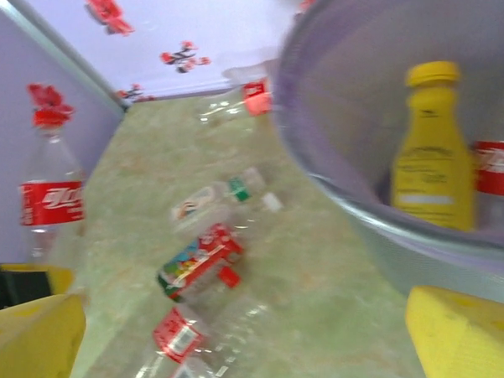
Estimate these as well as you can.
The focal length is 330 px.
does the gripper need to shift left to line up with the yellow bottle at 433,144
no
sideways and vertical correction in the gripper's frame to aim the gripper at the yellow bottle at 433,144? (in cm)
17.3 cm right / 2.2 cm down.
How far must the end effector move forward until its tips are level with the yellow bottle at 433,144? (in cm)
Approx. 20.8 cm.
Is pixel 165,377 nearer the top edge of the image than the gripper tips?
No.
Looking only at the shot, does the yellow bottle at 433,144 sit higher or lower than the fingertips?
Higher.
